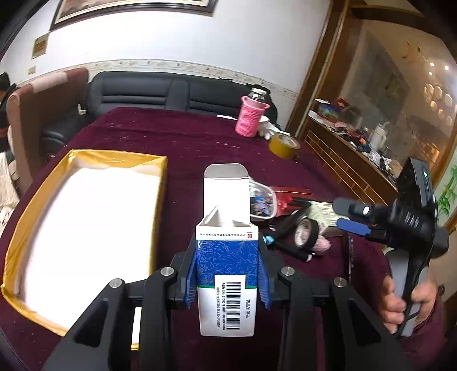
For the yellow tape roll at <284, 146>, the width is 10 centimetres.
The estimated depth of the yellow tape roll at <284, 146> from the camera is 56 centimetres.
